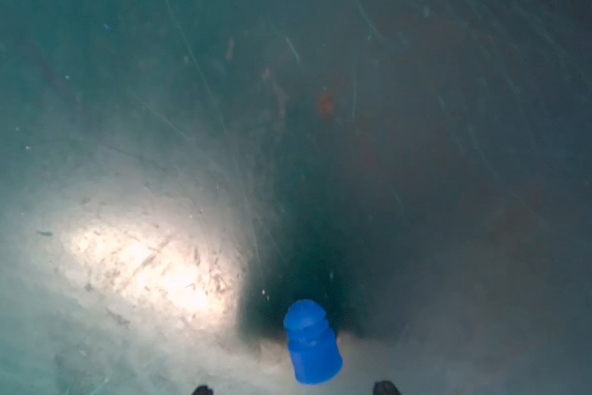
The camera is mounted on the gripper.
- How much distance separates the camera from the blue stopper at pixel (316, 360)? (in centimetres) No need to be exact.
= 10
